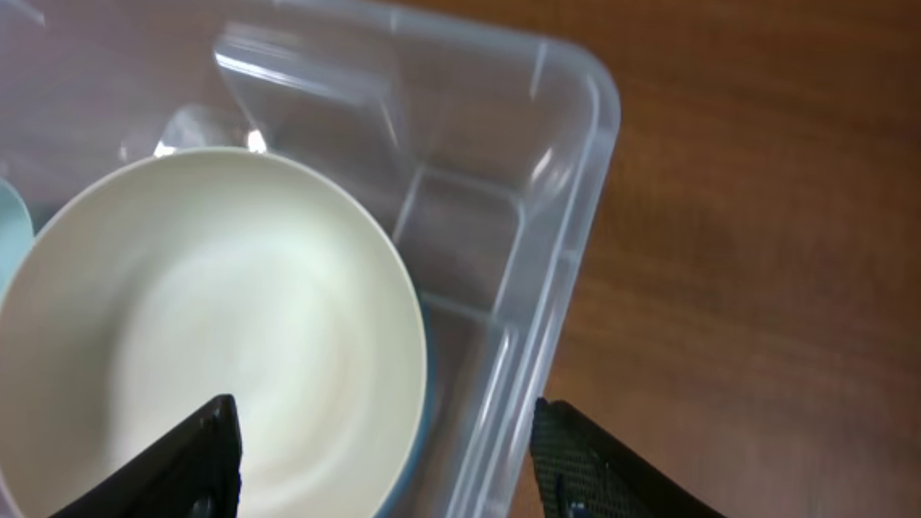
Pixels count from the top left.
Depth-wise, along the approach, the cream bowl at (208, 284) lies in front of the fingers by 0.181 m.
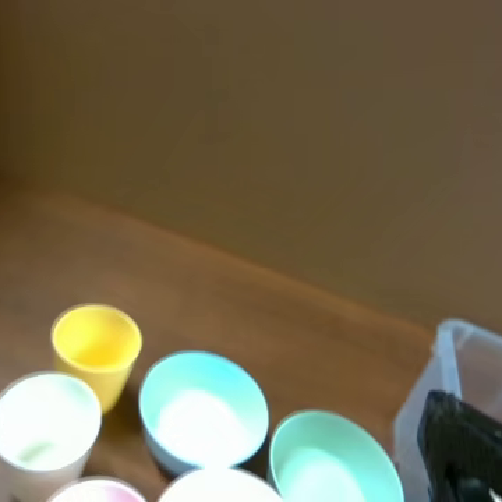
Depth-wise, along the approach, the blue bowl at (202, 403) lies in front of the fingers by 0.276 m.
